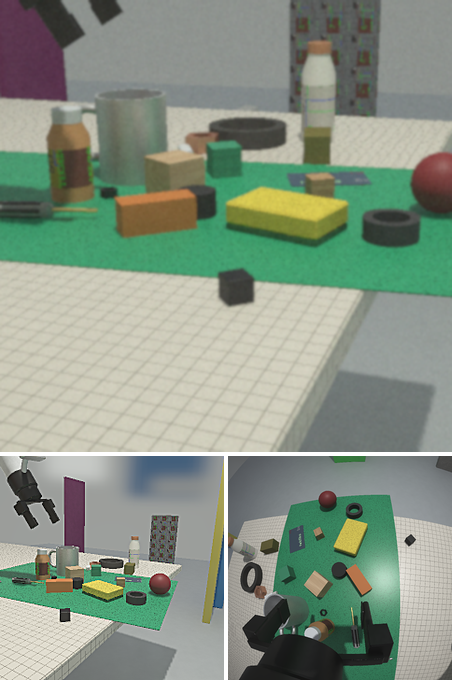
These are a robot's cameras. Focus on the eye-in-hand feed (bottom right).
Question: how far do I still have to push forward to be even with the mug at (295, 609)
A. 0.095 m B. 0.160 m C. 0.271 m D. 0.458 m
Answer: A. 0.095 m

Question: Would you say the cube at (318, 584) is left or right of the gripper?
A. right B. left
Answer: B. left

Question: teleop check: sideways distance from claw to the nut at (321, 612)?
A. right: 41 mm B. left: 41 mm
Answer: B. left: 41 mm

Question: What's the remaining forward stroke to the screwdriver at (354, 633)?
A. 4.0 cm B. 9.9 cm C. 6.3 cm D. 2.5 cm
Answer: B. 9.9 cm

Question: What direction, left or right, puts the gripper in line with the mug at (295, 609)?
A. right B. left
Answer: B. left

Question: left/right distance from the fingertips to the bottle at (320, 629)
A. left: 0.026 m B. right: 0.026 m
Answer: A. left: 0.026 m

